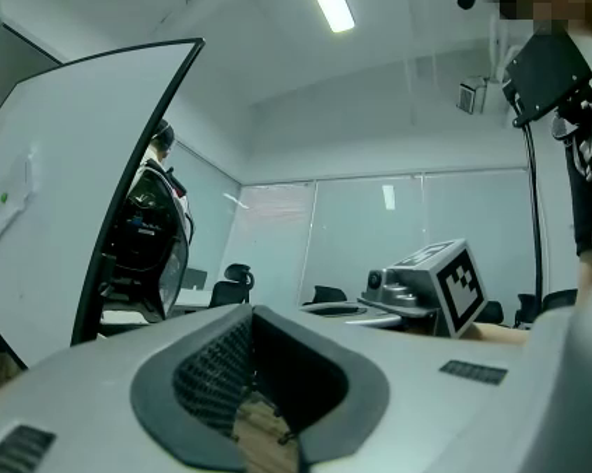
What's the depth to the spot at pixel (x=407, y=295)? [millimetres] 184 mm
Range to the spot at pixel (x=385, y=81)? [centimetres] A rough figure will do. 207 cm
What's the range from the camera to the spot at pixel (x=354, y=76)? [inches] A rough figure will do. 87 in
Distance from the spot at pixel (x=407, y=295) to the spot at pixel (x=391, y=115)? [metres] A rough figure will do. 2.49 m
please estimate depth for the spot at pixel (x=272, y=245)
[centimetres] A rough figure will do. 241 cm
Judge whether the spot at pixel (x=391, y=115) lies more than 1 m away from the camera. yes
